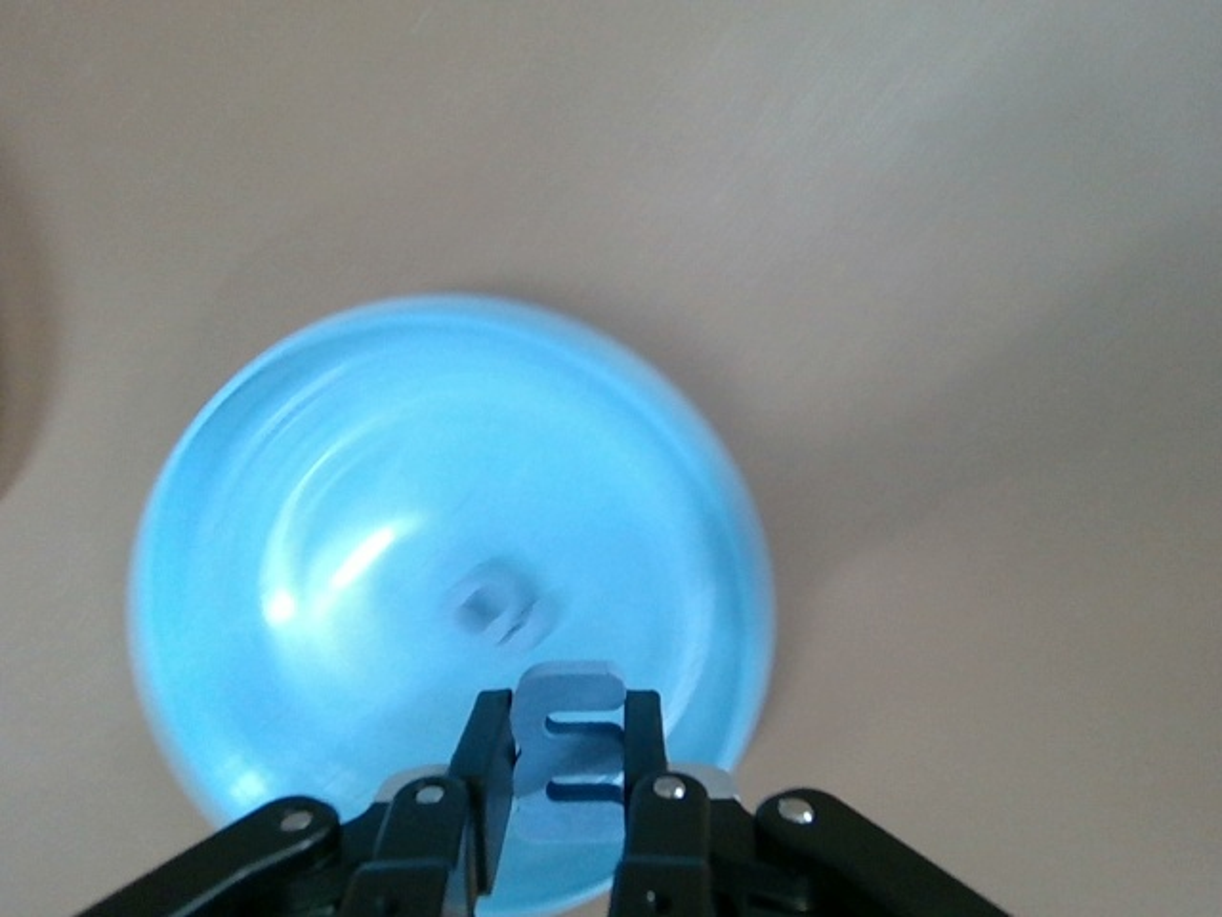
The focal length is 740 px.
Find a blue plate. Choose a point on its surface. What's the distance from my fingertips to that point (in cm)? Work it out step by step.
Where the fingertips would meet: at (566, 730), depth ≈ 16.4 cm
Blue plate: at (443, 495), depth ≈ 24.3 cm
Ahead = object depth - fingertip depth = 24.3 - 16.4 = 7.9 cm
Right of the fingertips ≈ -4.5 cm
Down from the fingertips ≈ -4.9 cm
Straight-line distance = sqrt(ahead^2 + right^2 + down^2) = sqrt(7.9^2 + (-4.5)^2 + (-4.9)^2) = 10.3 cm
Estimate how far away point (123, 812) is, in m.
0.272
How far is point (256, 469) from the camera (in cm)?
23.9
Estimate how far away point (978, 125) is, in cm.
22.6
